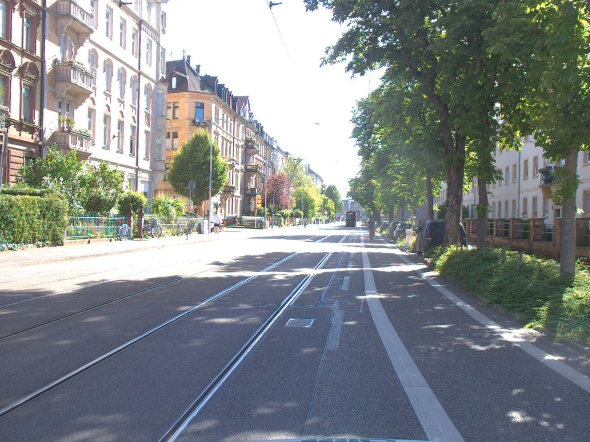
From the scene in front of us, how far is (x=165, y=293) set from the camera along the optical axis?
37.2 feet

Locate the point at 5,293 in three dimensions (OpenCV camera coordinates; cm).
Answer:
(-512, 123, 1075)

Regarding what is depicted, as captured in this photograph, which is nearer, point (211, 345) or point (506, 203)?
point (211, 345)

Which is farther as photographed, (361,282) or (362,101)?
(362,101)

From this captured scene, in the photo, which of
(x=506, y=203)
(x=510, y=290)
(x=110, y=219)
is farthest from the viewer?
(x=506, y=203)

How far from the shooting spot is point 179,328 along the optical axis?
26.3ft

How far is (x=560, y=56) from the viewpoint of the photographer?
9.21 m

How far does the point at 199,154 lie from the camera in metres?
57.2

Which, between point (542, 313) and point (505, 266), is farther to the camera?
point (505, 266)

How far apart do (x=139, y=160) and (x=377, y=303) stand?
1657 inches

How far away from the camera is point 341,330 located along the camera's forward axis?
797 centimetres

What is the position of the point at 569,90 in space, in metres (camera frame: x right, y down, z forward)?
(4.29, -1.94, 9.13)

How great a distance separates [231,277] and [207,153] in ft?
146

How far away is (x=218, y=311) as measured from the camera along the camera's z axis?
950 cm

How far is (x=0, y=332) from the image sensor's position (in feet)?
24.9

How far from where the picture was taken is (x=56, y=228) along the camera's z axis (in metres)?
24.5

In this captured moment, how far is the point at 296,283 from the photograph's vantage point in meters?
13.4

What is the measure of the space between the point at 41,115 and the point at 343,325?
31395 millimetres

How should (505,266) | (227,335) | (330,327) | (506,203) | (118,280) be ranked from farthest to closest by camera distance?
(506,203)
(118,280)
(505,266)
(330,327)
(227,335)

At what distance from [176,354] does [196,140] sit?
53.4 metres

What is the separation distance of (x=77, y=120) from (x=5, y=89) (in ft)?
25.4

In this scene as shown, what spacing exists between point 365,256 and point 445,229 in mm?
3254

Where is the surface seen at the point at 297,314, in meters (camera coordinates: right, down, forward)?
(0.04, 1.36, 9.09)
